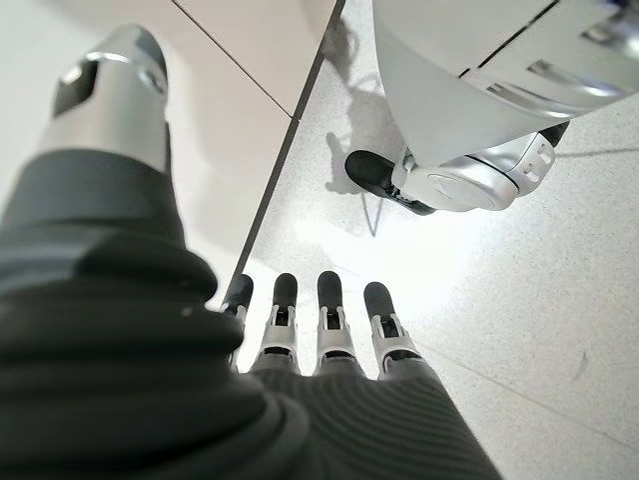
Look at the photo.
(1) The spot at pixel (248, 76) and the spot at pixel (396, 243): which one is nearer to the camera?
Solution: the spot at pixel (248, 76)
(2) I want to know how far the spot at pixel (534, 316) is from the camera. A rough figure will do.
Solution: 22 inches
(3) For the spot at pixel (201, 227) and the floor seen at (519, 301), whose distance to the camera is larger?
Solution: the floor seen at (519, 301)
